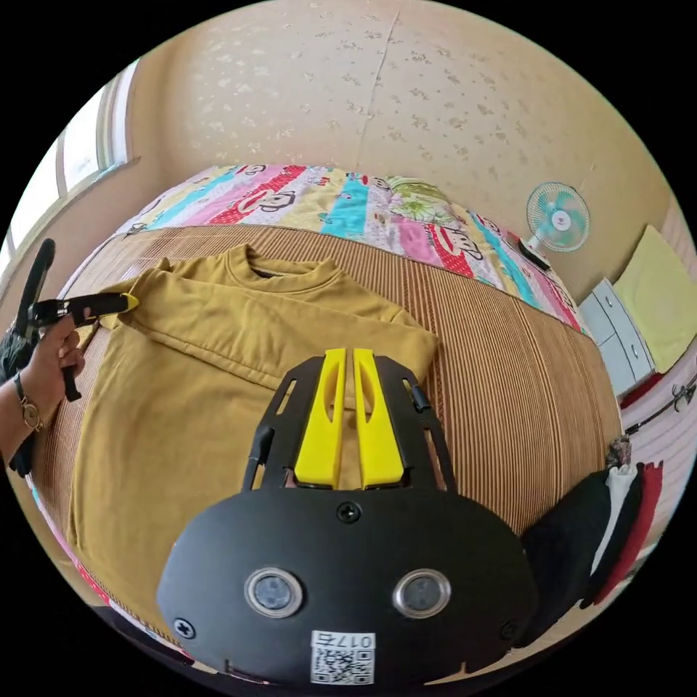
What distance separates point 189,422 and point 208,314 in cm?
16.2

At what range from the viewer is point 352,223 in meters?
0.498

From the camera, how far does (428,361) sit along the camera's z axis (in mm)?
283

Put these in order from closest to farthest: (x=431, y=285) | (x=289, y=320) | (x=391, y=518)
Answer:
(x=391, y=518), (x=289, y=320), (x=431, y=285)

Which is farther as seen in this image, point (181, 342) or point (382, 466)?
point (181, 342)

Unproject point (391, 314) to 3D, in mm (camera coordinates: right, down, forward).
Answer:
(70, -69, 327)

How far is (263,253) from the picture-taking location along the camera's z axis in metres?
0.368

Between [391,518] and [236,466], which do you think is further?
[236,466]

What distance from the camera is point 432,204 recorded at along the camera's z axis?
24.53 inches

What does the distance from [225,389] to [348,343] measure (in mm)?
175

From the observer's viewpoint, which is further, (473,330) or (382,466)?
(473,330)

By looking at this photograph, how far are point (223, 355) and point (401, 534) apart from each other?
0.906 ft

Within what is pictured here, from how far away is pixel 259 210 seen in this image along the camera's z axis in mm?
475

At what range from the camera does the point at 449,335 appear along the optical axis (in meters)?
0.338

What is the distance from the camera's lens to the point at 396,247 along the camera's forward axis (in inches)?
18.53

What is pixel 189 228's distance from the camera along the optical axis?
15.73 inches

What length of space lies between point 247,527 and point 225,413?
215 millimetres

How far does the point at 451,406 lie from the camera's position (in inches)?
10.66

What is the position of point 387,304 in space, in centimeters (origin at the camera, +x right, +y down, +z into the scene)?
(6.5, -8.7, 33.7)

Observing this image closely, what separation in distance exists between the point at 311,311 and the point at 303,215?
376mm

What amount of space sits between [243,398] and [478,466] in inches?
12.95

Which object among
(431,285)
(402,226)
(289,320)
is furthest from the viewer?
(402,226)

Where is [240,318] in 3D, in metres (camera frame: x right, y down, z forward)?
(-0.157, -0.054, 0.267)
